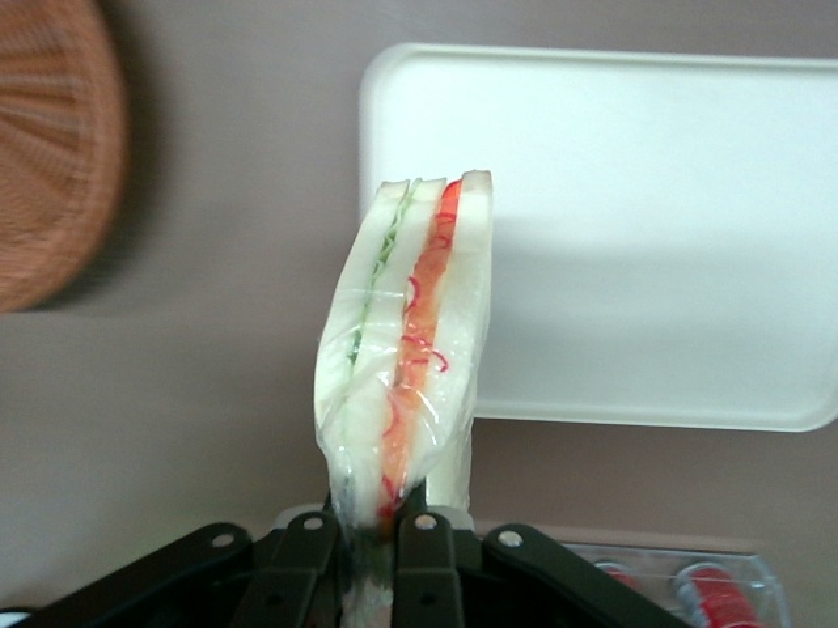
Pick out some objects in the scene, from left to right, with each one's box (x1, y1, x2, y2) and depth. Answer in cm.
- brown wicker basket: [0, 0, 126, 311]; 33.2 cm
- white plastic tray: [360, 46, 838, 430]; 36.5 cm
- clear plastic container: [564, 543, 791, 628]; 46.2 cm
- red cylindrical item: [676, 563, 766, 628]; 44.4 cm

